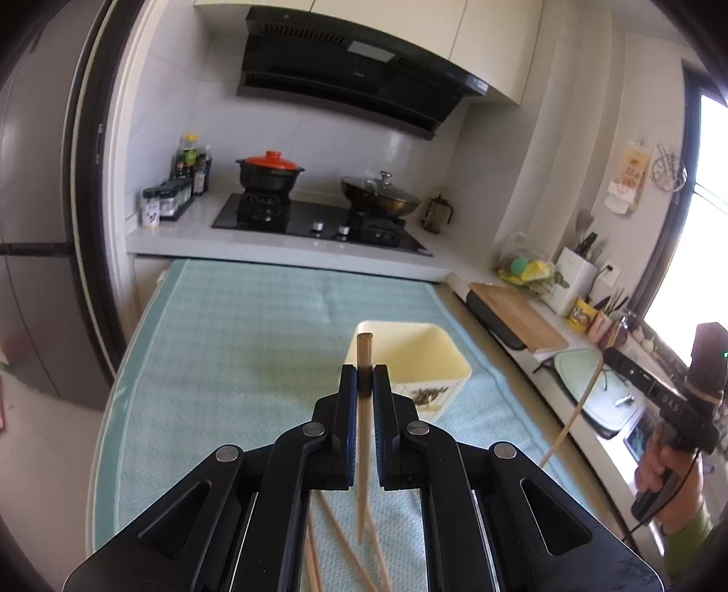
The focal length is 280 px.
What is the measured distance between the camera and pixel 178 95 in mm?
615

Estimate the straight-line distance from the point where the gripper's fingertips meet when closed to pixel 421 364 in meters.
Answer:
0.36

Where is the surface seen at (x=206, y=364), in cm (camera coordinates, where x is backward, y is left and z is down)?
(-41.5, 26.2, 10.5)

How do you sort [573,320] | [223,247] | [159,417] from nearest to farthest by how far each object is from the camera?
[159,417] < [223,247] < [573,320]

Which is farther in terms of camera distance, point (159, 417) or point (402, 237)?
point (402, 237)

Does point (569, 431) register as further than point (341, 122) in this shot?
No

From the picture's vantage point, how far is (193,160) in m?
0.85

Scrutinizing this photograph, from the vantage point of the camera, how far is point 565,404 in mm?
482

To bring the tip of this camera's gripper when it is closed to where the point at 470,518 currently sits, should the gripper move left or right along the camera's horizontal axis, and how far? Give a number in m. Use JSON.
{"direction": "right", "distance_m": 0.022}

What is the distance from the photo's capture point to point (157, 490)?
0.22m

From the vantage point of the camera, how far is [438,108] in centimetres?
96.6

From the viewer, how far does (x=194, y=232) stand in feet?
2.19

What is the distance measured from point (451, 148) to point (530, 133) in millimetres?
506

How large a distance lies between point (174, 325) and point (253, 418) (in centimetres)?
25.6

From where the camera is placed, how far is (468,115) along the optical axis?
1.13m

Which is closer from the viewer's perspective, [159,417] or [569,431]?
[159,417]

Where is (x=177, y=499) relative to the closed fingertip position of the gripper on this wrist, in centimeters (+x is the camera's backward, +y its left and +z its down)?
(8.9, 4.2, 1.0)

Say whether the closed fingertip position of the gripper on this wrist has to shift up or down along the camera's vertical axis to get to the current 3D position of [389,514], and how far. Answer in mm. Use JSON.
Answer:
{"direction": "down", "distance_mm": 242}

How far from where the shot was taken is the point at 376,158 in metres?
1.20

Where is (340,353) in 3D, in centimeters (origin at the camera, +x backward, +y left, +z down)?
(-54.2, 4.2, 10.1)

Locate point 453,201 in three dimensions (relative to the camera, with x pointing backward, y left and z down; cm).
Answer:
(-126.7, -45.0, -49.3)

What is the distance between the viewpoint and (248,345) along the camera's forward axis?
1.590 feet

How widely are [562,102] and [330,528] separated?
1488mm

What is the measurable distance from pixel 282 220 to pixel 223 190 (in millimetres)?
444

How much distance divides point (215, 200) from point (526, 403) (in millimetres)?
1201

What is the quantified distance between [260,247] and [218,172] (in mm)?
634

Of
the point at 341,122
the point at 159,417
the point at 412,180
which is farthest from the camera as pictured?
the point at 412,180
